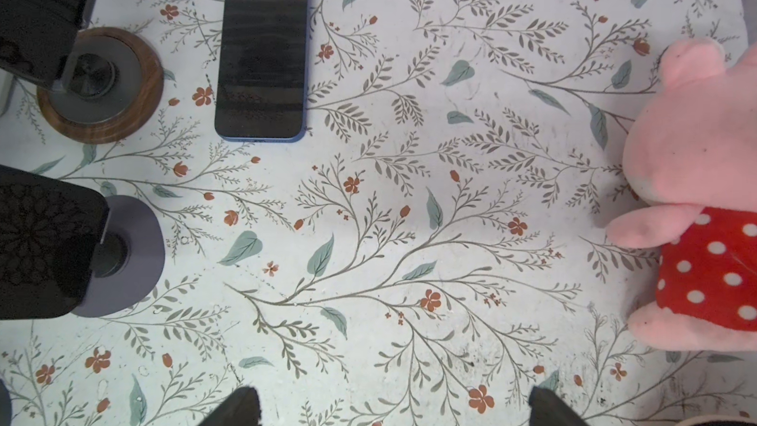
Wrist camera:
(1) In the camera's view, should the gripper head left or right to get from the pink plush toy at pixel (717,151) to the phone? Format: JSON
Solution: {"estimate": "left"}
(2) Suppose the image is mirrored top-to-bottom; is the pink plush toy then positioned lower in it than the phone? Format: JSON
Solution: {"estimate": "no"}
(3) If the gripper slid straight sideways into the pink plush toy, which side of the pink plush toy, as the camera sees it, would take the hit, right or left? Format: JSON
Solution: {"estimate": "left"}
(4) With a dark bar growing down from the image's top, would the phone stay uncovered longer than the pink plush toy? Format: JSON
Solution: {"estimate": "no"}
